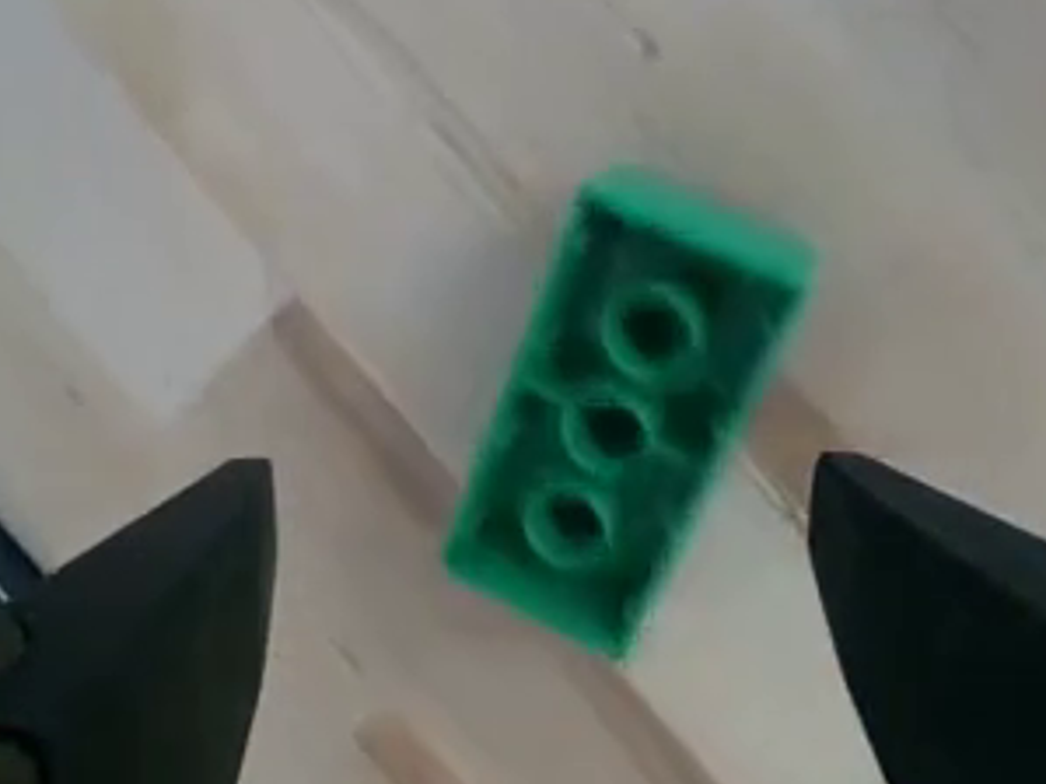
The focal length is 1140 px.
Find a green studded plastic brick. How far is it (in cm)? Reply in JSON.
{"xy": [673, 299], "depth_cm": 14.6}
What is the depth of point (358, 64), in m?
0.177
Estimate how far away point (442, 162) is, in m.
0.176
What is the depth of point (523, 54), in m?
0.166
